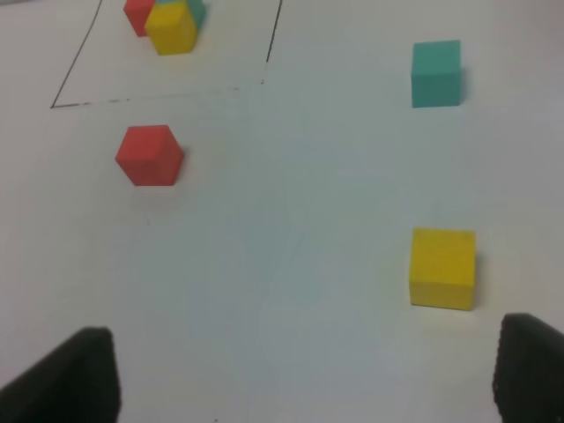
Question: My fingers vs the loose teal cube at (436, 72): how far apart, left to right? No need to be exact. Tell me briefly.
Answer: Taken left-right from the claw, the loose teal cube at (436, 72) is located 14 cm right.

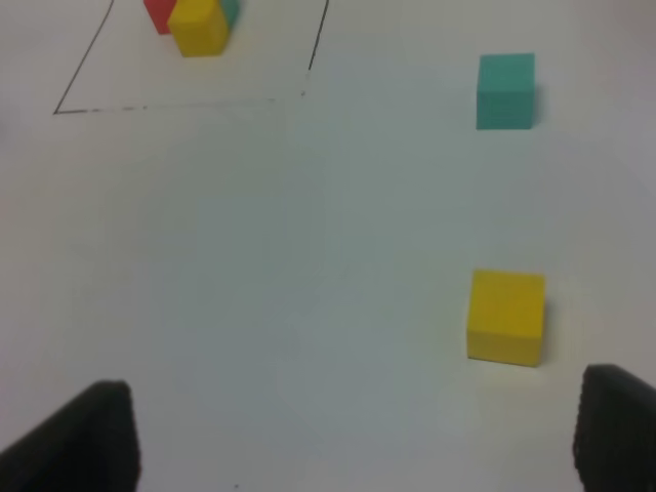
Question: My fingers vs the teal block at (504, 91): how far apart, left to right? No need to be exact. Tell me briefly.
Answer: Taken left-right from the claw, the teal block at (504, 91) is located 13 cm right.

